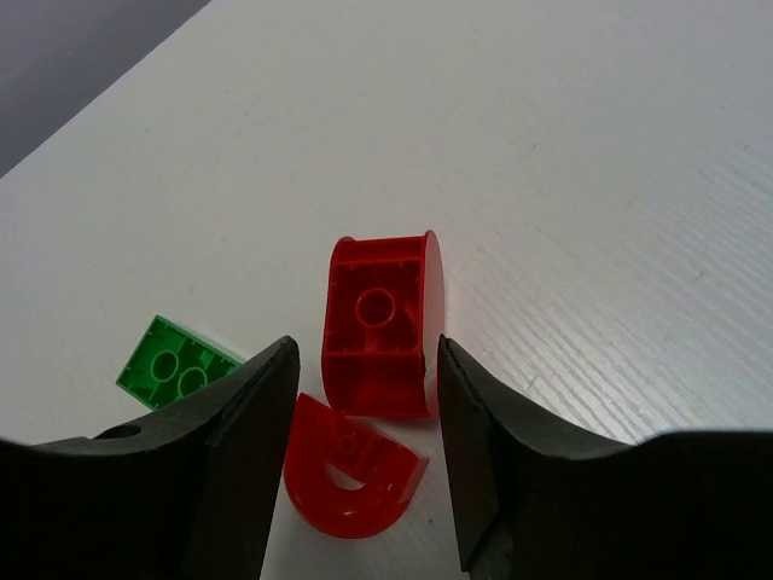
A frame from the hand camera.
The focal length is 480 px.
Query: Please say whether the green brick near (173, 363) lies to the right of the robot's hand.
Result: No
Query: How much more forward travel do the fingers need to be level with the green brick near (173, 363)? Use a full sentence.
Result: The along-axis distance from the fingertips to the green brick near (173, 363) works out to 0.6 in.
